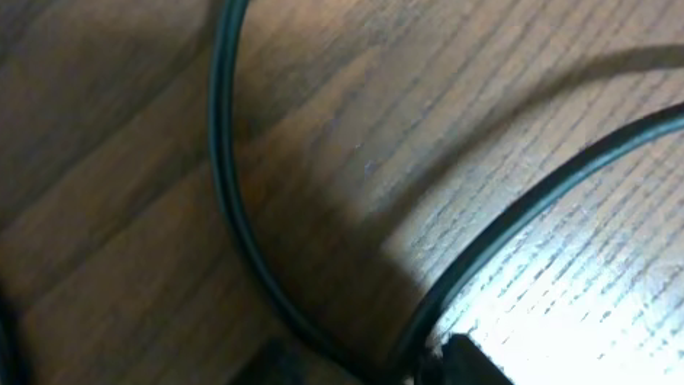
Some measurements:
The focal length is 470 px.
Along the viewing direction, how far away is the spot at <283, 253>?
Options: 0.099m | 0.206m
0.099m

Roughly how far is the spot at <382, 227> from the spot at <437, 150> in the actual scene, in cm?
2.0cm

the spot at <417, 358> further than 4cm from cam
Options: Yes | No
Yes

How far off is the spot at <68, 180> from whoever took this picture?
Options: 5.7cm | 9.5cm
9.5cm

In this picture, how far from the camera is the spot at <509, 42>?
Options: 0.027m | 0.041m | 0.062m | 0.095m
0.095m

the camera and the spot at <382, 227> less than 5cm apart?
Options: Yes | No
No

